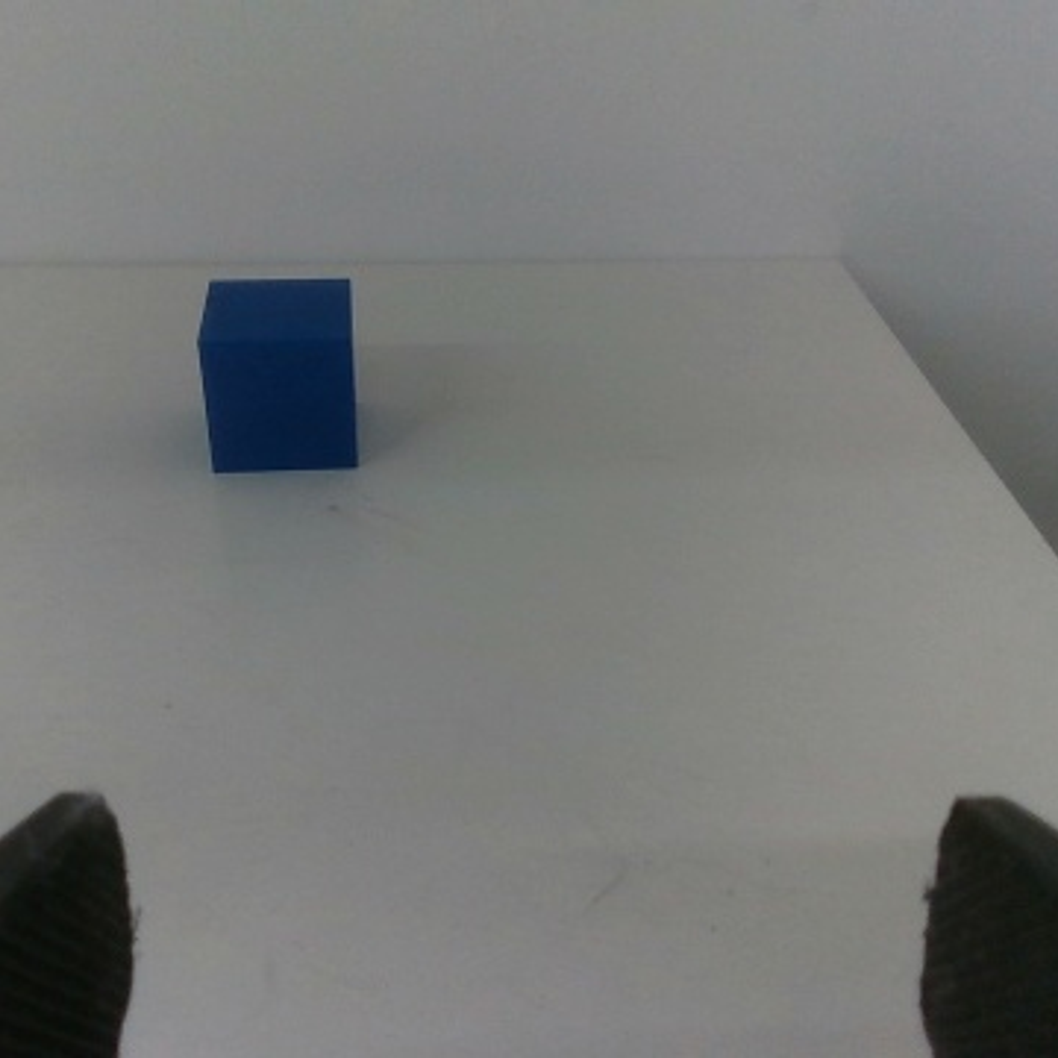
Question: Does the blue cube seen at (277, 321) need moving right or left to be centred horizontally in the frame?
Answer: Right.

Question: is the blue cube seen at (277, 321) narrow enough for a gripper opening of 2 cm?
Answer: No.

